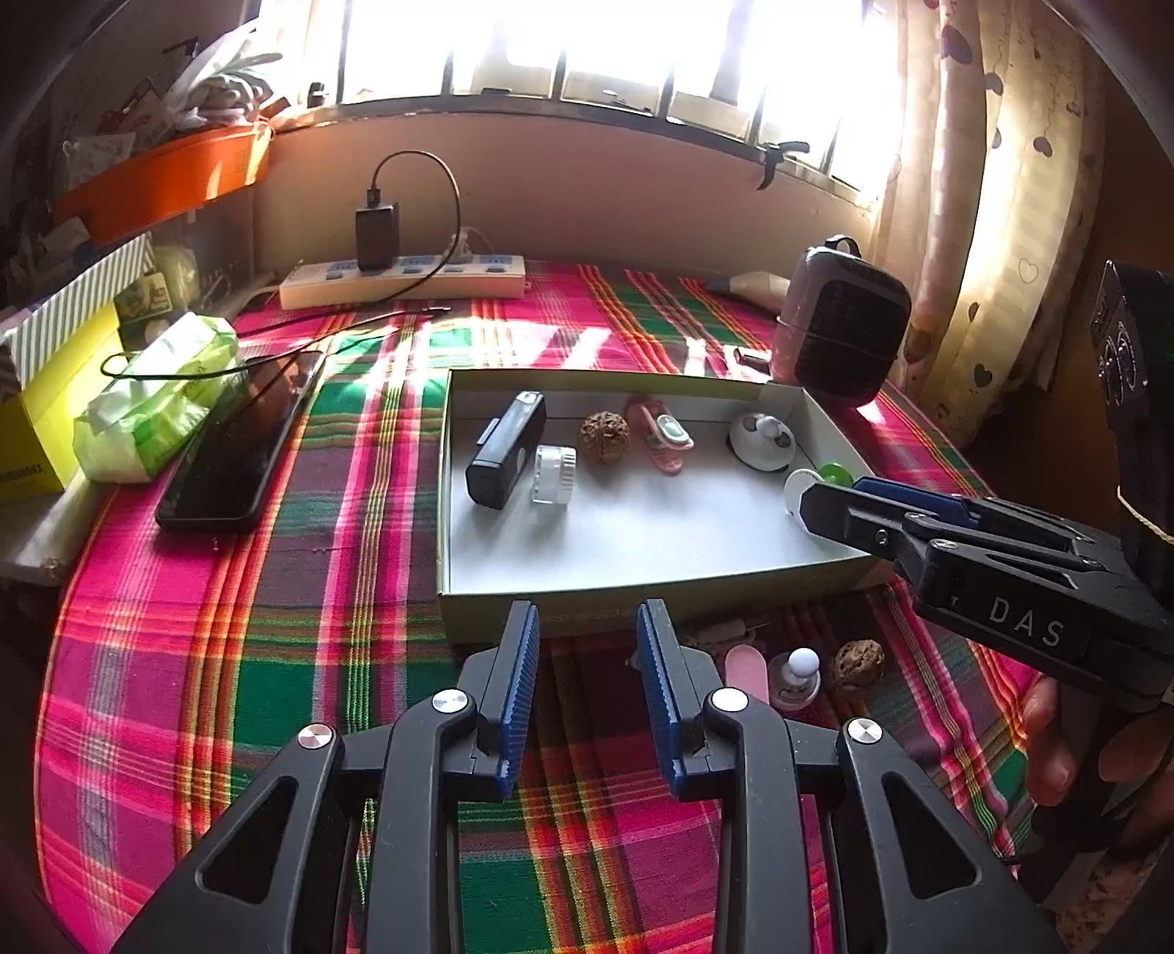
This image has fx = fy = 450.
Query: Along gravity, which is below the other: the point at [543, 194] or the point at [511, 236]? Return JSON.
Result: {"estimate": "point at [511, 236]"}
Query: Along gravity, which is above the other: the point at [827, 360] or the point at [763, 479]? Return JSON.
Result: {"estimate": "point at [827, 360]"}
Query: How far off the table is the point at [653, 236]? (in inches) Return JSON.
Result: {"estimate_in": 1.8}
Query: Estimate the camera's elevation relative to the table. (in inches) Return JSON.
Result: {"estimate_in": 6.5}
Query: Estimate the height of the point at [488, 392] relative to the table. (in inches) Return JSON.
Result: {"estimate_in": 0.9}
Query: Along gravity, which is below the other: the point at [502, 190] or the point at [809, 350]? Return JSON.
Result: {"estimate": "point at [809, 350]"}
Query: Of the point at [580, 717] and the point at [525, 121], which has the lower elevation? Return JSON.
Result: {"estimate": "point at [580, 717]"}
